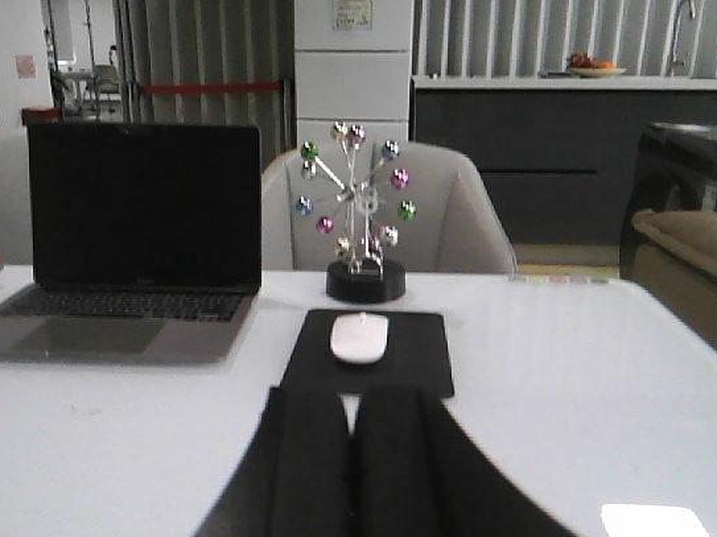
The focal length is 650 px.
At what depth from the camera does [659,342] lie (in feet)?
2.339

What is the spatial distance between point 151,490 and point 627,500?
1.095 feet

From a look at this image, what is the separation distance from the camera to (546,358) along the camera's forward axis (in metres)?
0.673

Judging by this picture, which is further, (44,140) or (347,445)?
(44,140)

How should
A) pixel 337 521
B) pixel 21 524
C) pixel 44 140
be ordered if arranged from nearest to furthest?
pixel 337 521
pixel 21 524
pixel 44 140

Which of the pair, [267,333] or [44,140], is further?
[44,140]

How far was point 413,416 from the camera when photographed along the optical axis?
109 millimetres

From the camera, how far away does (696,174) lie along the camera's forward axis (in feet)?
5.751

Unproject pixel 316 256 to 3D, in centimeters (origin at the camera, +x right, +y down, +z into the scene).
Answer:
(-7.0, -2.0, 107.6)

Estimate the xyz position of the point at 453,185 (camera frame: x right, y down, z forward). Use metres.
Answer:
(0.151, -0.132, 1.034)

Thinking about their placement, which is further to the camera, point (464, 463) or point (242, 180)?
point (242, 180)

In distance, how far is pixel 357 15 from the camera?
9.684ft

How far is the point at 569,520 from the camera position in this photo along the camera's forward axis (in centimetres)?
44.2

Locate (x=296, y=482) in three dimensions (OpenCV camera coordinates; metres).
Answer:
(-0.008, 0.029, 0.089)

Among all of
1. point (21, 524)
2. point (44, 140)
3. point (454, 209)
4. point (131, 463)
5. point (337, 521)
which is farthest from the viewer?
point (454, 209)

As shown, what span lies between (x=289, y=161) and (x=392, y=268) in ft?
1.063

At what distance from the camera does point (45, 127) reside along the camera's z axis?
80.5 centimetres

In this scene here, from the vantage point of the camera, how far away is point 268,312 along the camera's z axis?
780mm

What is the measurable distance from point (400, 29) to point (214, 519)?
3089 millimetres

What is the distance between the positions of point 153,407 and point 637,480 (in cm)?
39.3

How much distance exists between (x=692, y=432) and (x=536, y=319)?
0.791 feet

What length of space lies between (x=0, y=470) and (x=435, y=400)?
47.9cm

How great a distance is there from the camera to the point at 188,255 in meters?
0.830
